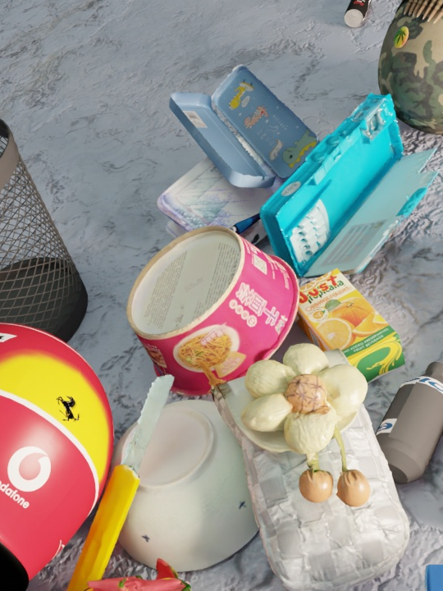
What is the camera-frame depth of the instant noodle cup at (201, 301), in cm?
75.1
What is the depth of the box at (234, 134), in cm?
90.0
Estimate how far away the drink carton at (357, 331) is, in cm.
71.9
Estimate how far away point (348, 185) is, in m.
0.766
